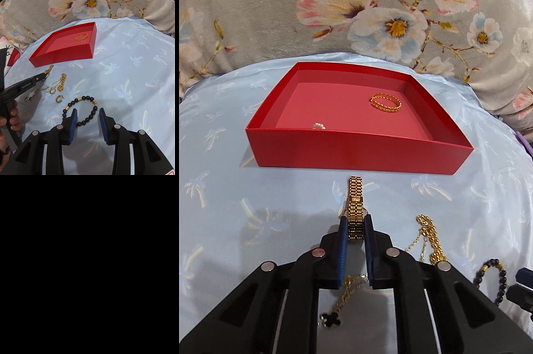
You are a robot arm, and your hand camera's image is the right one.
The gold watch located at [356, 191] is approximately 0.015 m in width.
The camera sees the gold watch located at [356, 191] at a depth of 0.151 m.
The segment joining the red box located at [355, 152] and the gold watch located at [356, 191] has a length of 0.035 m.
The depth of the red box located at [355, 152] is 0.154 m.
